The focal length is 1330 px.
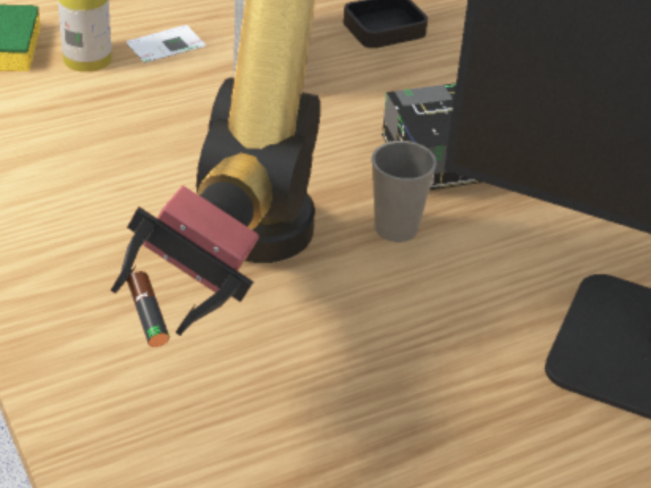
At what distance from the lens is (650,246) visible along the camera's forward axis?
141.2 centimetres

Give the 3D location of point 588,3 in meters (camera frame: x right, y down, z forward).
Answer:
(0.217, -0.198, 1.089)

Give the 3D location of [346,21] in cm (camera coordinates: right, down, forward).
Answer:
(2.7, -28.8, 171.0)

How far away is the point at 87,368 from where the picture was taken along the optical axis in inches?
48.66

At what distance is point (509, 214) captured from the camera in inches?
56.69

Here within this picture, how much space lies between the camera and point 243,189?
1201 mm

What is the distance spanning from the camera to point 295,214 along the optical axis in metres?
1.28

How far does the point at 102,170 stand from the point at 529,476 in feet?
1.93

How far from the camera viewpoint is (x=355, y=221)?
4.652 ft

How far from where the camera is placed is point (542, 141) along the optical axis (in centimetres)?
118.9

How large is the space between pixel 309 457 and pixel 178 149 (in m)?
0.47

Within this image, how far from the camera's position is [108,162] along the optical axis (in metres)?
1.47

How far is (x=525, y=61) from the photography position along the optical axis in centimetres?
114.6

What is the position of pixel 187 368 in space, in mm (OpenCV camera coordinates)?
(-129, 116, 1243)
